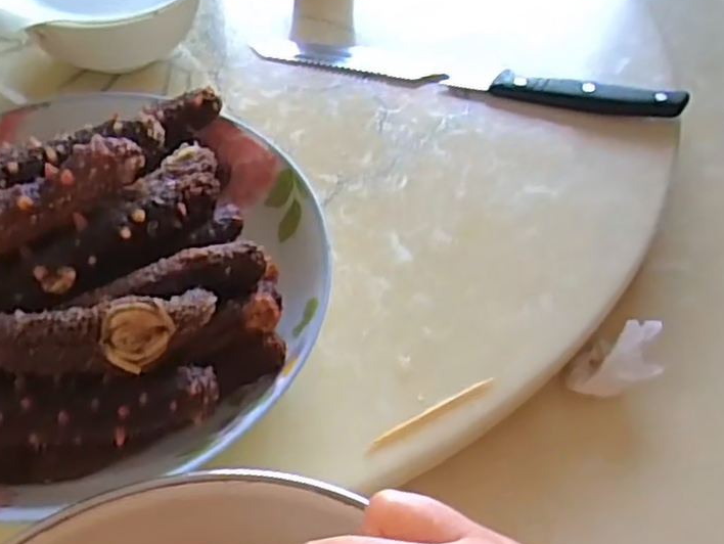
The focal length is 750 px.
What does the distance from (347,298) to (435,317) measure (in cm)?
4.0

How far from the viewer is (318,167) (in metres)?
0.38

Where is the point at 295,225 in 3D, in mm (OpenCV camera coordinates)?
(-29, -20, 322)

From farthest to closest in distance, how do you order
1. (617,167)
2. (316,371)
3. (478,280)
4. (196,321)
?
1. (617,167)
2. (478,280)
3. (316,371)
4. (196,321)

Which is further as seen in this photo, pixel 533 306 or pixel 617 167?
pixel 617 167

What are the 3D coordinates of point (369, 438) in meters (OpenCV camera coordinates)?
(0.003, 0.065, 0.299)

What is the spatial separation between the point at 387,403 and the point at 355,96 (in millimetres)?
184

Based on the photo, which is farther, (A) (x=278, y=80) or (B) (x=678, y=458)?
(A) (x=278, y=80)

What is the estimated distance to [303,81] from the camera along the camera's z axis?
418 millimetres

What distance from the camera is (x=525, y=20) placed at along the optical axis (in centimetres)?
53.3

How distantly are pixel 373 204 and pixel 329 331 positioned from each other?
0.246 ft

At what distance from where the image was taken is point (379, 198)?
1.210ft

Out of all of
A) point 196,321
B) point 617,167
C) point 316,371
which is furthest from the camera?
point 617,167

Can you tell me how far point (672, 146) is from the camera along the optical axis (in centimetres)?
40.4

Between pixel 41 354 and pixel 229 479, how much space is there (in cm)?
7.4

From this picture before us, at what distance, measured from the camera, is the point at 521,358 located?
1.058 ft

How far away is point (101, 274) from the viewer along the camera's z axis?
26.4cm

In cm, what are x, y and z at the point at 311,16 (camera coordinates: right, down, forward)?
(-3.4, -17.3, 50.2)

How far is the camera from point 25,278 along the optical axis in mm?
257

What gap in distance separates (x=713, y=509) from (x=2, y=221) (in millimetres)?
305

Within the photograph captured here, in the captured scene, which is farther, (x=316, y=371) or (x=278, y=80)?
(x=278, y=80)

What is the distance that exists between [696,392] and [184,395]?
0.781 feet

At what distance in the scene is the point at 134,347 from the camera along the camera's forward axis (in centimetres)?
24.7
